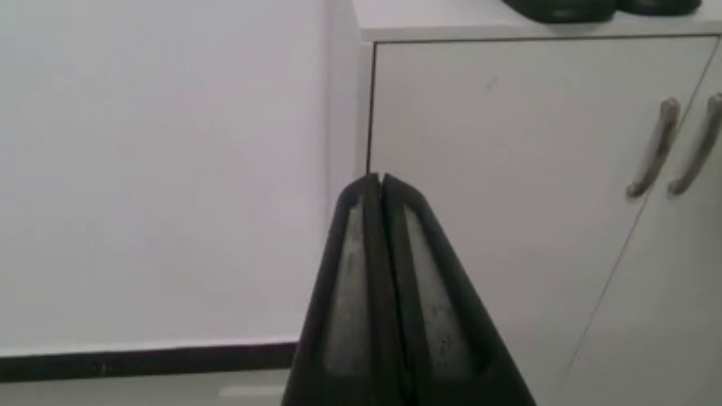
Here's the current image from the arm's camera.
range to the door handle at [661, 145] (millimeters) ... 431
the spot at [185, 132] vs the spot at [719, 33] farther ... spot at [185, 132]
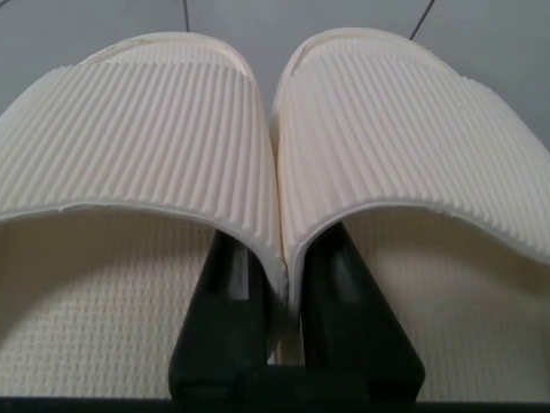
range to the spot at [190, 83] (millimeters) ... 124
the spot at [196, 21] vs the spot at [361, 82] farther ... spot at [196, 21]
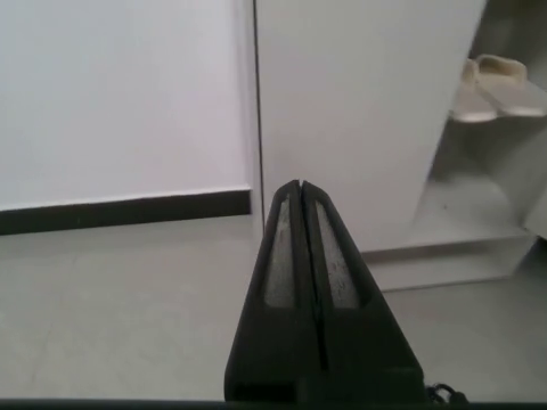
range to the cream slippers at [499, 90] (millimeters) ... 531
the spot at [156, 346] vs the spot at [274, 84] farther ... spot at [156, 346]
